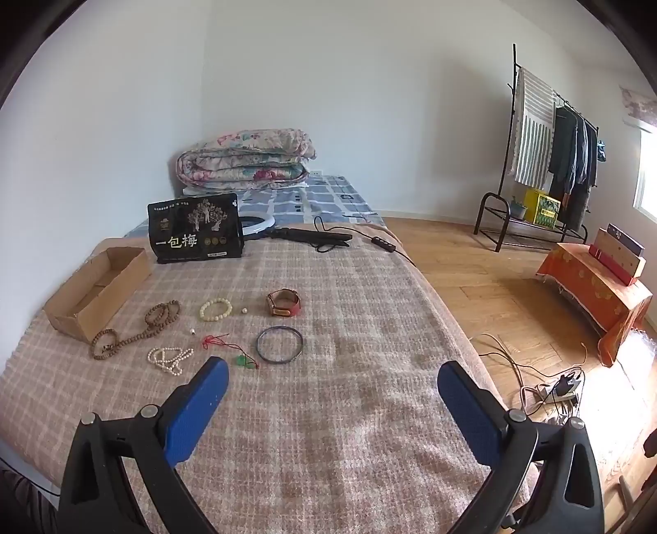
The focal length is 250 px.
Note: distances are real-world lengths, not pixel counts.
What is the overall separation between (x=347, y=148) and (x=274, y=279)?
1452 millimetres

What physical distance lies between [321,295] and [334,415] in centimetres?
23.1

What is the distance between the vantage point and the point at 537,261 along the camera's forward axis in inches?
58.59

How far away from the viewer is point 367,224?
2.538 feet

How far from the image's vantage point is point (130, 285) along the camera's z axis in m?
0.408

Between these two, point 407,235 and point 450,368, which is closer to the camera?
point 450,368

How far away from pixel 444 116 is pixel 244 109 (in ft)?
4.724

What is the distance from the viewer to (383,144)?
157.6 centimetres

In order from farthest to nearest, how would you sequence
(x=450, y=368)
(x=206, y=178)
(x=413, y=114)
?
(x=413, y=114)
(x=206, y=178)
(x=450, y=368)

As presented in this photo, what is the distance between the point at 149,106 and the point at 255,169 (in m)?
0.675

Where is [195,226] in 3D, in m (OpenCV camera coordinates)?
(-0.312, -0.136, 0.512)

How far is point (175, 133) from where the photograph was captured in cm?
101.1

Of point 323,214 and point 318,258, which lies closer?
point 318,258

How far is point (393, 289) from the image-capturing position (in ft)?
1.548

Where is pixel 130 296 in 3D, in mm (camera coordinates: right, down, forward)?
(-422, 24, 408)

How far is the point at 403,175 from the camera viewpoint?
1.714 metres

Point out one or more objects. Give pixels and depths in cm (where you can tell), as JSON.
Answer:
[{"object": "dark bangle", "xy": [280, 344]}, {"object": "long brown bead string", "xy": [143, 335]}, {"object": "black snack bag", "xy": [196, 232], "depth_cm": 51.7}, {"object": "empty cardboard box", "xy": [96, 287]}, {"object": "white pearl strand", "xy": [168, 359]}, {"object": "wooden floor", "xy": [492, 287], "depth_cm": 114.2}]

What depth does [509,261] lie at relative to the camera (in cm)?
142.0
